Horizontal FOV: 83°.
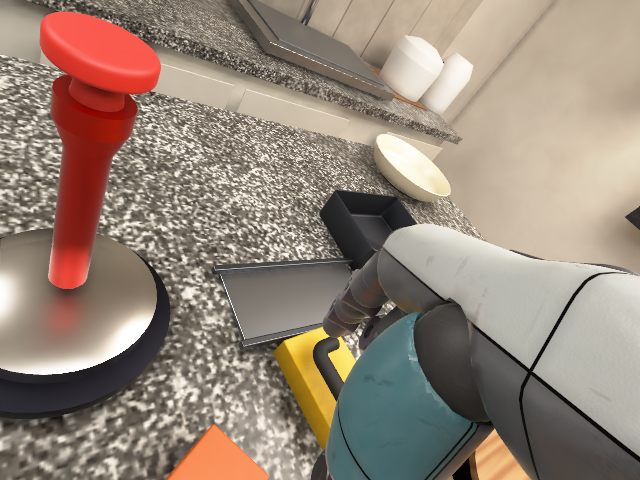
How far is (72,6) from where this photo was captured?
783 mm

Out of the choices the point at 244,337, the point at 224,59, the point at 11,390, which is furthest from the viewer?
the point at 224,59

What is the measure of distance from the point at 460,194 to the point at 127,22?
259.4 centimetres

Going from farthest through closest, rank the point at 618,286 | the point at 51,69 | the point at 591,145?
1. the point at 591,145
2. the point at 51,69
3. the point at 618,286

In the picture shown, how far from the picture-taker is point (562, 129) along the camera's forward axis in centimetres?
236.8

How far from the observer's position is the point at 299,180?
27.68 inches

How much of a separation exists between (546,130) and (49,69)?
275.4cm

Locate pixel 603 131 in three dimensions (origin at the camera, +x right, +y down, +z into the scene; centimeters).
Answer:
(173.7, -66.5, 220.7)

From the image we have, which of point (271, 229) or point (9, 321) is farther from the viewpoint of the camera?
point (271, 229)

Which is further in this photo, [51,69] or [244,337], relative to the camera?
[51,69]

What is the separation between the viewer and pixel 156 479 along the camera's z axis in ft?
0.926

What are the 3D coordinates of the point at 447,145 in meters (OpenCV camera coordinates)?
(1.054, -0.781, 2.978)

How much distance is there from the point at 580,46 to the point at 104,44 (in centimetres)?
297.7

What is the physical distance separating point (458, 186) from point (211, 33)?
7.730ft

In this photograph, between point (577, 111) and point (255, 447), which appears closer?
point (255, 447)

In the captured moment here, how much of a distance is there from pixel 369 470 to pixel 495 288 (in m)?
0.058

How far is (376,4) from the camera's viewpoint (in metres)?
1.711

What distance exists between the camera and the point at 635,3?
209.0cm

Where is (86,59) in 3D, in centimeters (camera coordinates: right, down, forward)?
(-10.5, -8.1, 16.1)

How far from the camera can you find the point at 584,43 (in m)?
2.274

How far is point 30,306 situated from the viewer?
0.908 ft

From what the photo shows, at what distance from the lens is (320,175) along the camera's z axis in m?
0.762
